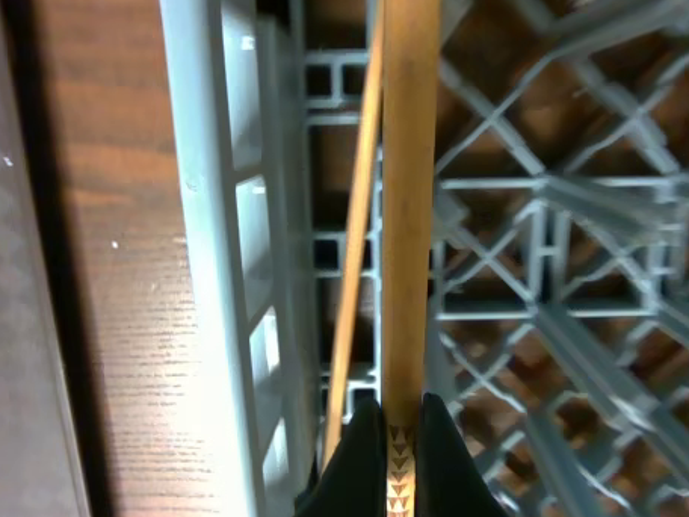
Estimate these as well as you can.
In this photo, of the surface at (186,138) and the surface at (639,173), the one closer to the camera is the surface at (186,138).
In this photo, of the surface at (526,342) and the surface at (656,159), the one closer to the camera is the surface at (656,159).
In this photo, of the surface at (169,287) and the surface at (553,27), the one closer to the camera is the surface at (553,27).
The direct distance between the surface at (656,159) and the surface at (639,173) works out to 0.8 centimetres.
